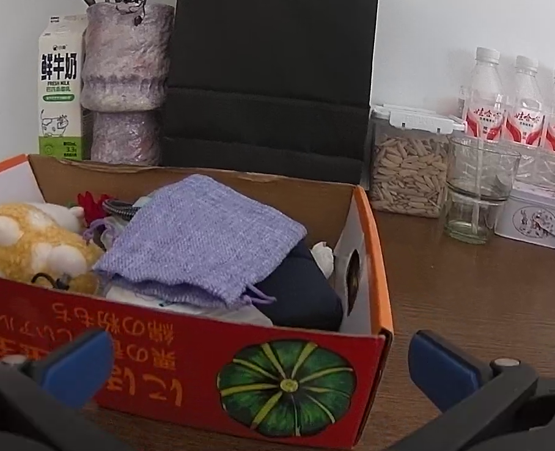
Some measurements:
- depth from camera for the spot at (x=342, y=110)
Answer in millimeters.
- about 524 millimeters
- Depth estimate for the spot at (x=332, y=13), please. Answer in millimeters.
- about 492 millimeters
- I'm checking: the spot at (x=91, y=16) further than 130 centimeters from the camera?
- no
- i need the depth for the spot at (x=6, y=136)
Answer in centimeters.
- about 75.7 centimeters
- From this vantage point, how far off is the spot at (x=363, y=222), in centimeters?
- about 31.8 centimeters
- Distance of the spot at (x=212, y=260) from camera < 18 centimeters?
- no
